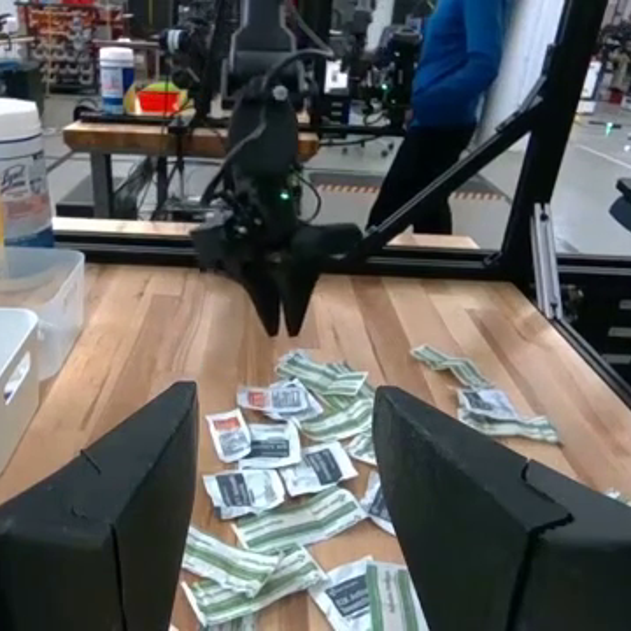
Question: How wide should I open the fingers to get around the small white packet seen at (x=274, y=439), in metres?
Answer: approximately 0.039 m

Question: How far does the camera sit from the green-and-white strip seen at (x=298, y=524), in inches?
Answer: approximately 15.2 in

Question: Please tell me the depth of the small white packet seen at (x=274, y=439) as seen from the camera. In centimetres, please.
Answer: approximately 46.3 cm

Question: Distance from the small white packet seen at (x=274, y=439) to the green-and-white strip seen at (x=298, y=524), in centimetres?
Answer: approximately 8.9 cm

